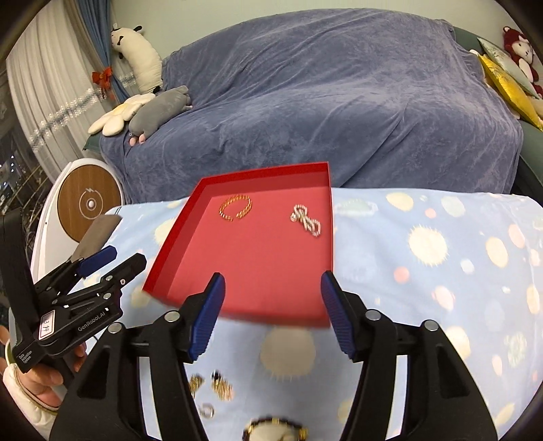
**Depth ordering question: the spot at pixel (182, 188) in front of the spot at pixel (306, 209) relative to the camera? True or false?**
false

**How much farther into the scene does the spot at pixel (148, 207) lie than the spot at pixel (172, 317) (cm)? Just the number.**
38.7

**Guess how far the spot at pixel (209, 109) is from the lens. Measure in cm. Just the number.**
92.7

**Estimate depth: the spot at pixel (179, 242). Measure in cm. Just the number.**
31.6

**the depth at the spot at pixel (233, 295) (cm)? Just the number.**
25.5

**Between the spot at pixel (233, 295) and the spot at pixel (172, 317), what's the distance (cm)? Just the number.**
18.8

